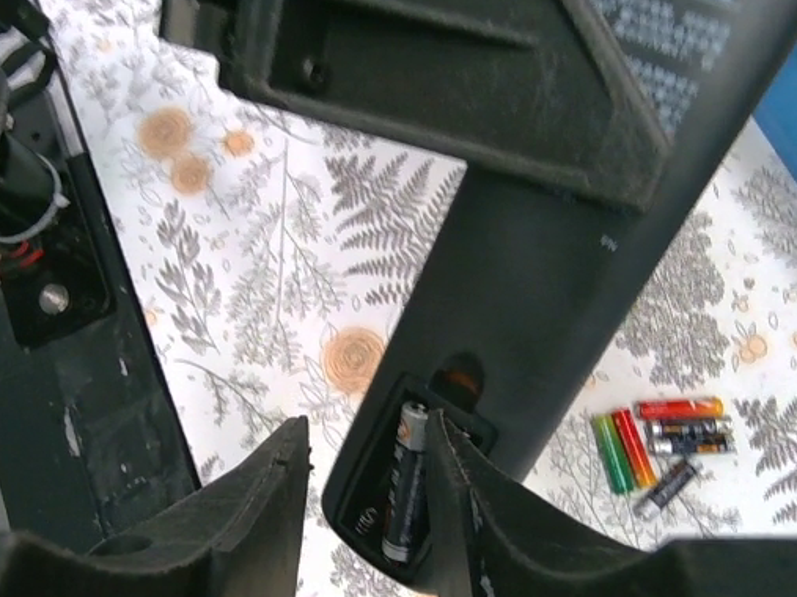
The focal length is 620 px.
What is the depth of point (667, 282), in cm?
35.8
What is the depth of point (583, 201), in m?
0.12
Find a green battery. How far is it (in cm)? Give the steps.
Pixel: (609, 442)
Endpoints: (601, 417), (625, 492)
Size in the image = sqrt((625 - 601)^2 + (492 - 417)^2) = 79 px
True size: about 4.1 cm
Distance from the camera = focal length * true size / size in the image = 620 * 4.1 / 79 = 32.2 cm
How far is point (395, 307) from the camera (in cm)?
37.7
